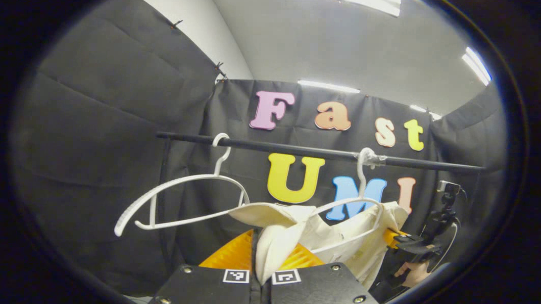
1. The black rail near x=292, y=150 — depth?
approx. 0.291 m
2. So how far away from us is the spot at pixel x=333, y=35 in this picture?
approx. 1.557 m
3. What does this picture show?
A gripper with yellow-orange fingers is by a pale garment and white hangers on a dark rail, with colourful letters on a black curtain behind.
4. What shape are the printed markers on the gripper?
They look roughly square.
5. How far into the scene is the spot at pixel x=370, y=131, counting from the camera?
approx. 0.933 m
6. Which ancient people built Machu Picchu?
The Inca
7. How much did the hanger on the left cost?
The photo can't tell me what the hanger cost.
